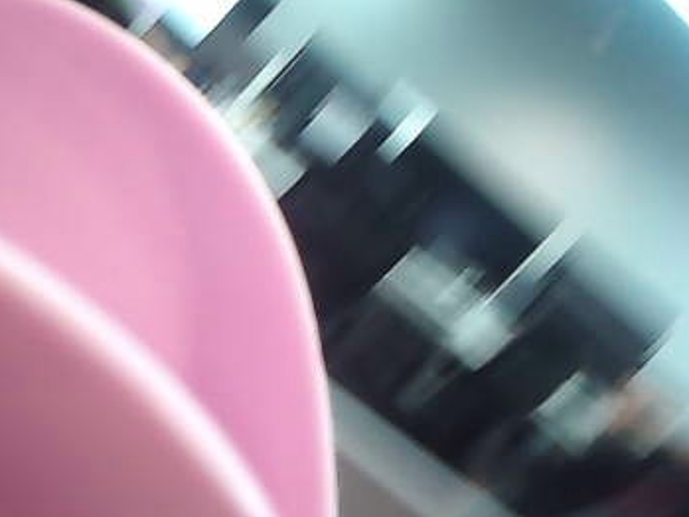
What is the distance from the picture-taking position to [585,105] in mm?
3810

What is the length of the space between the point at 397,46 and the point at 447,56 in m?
0.213

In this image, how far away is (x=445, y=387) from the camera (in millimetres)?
3434

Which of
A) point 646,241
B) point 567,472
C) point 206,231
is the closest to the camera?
point 206,231

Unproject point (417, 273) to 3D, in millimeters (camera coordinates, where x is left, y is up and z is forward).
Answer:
(-278, -55, 3491)

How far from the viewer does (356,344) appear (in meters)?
3.430

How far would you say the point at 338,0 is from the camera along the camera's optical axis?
3.856 meters

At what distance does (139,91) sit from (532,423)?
3.332m

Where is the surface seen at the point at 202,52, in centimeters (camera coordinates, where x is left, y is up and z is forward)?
(56.6, 82.5, 351.2)

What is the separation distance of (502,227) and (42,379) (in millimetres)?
3529

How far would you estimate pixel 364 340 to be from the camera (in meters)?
3.433

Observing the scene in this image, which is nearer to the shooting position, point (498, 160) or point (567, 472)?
point (567, 472)

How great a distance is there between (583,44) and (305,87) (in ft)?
3.967

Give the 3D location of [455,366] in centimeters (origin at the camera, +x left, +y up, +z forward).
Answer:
(-40.8, -39.8, 343.6)

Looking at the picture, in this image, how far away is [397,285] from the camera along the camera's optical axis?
347.0cm

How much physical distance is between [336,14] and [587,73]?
1079mm

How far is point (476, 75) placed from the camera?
3.834 metres

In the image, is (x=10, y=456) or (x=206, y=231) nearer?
(x=10, y=456)

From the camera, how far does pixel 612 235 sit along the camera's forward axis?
3756 millimetres

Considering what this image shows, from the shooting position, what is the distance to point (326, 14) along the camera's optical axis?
3850 mm

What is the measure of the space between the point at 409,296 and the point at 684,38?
1.612m

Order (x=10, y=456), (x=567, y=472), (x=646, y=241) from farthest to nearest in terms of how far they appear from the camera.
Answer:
(x=646, y=241)
(x=567, y=472)
(x=10, y=456)

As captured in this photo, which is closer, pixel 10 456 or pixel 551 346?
pixel 10 456
